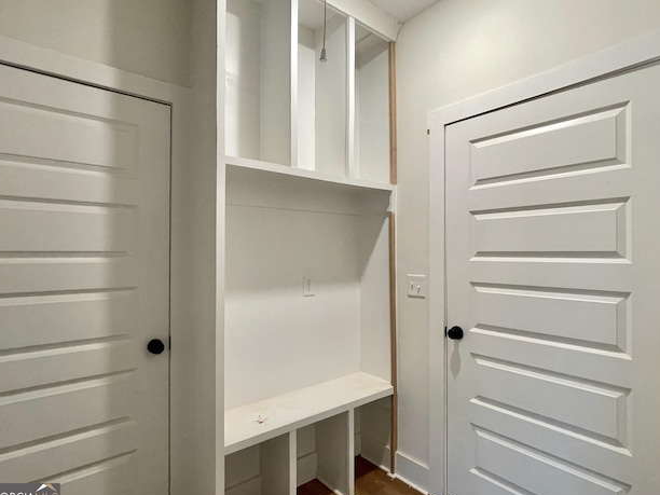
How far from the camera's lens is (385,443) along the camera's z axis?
6.84 feet

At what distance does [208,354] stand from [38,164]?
0.97 m

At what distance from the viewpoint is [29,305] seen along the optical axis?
126 centimetres

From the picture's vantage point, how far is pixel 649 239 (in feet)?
3.92

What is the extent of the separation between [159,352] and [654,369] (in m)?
1.92

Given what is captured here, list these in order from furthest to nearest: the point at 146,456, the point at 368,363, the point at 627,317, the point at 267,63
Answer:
the point at 368,363 → the point at 267,63 → the point at 146,456 → the point at 627,317

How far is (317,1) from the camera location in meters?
1.75

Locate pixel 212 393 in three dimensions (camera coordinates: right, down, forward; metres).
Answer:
(-0.47, 0.59, 1.37)

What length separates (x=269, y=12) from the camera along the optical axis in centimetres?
177

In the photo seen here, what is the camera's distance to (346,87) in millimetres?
1877

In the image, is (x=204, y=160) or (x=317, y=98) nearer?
(x=204, y=160)

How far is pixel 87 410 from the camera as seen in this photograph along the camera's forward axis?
1369 millimetres

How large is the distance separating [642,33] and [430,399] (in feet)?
5.82

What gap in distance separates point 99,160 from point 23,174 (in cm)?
25

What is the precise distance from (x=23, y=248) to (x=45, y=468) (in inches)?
33.0

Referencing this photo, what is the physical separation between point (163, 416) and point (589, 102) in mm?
2212

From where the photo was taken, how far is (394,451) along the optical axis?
6.64 ft

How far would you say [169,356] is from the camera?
1565 mm

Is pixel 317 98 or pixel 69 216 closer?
pixel 69 216

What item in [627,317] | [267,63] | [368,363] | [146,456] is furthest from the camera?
[368,363]

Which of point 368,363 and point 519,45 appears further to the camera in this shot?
point 368,363

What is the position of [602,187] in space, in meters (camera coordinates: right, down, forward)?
(1.02, -0.23, 1.29)

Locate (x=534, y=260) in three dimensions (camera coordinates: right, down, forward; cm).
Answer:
(87, 6, 147)
